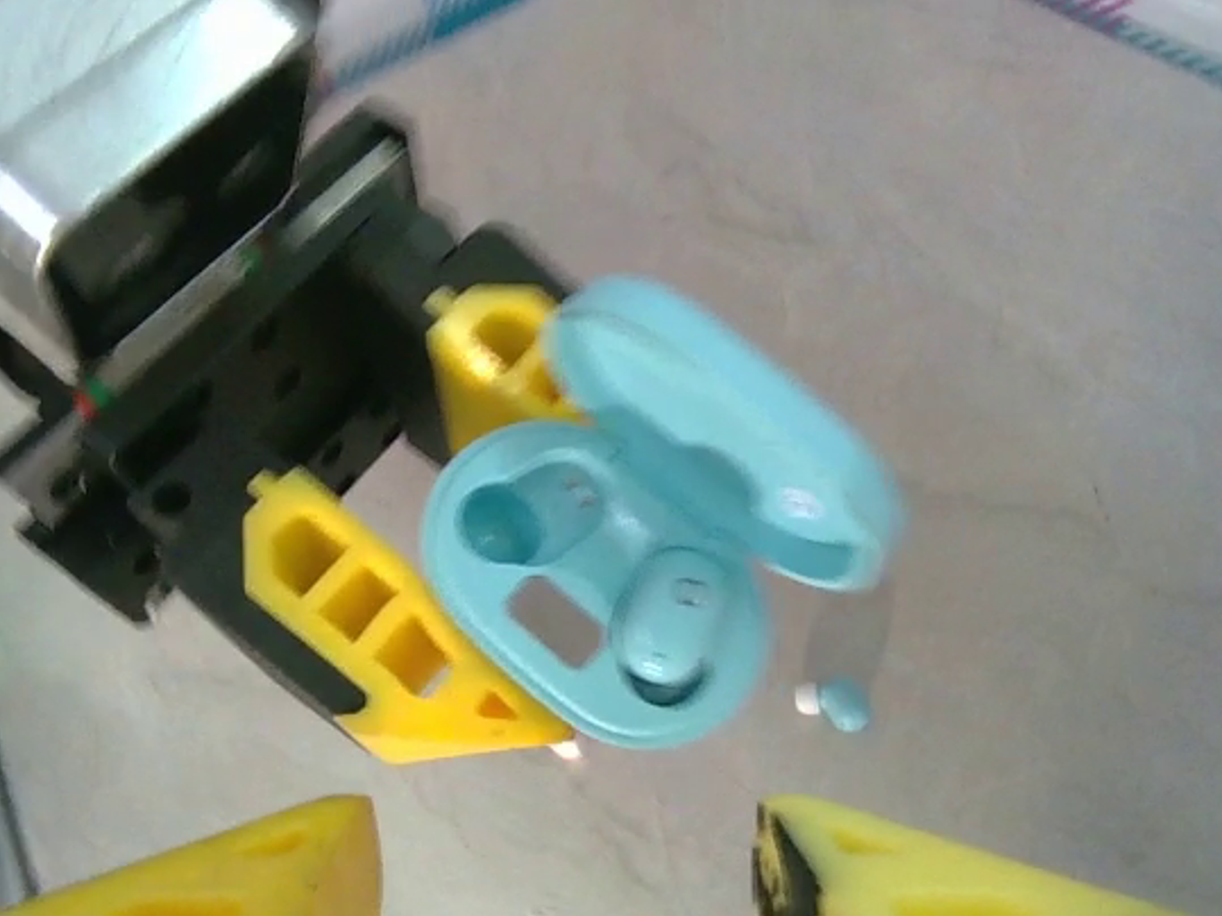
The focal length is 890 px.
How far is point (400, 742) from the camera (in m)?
0.137
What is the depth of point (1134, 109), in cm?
48.9
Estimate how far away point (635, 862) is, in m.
0.325
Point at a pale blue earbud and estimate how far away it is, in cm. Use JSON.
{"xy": [837, 701], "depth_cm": 33.7}
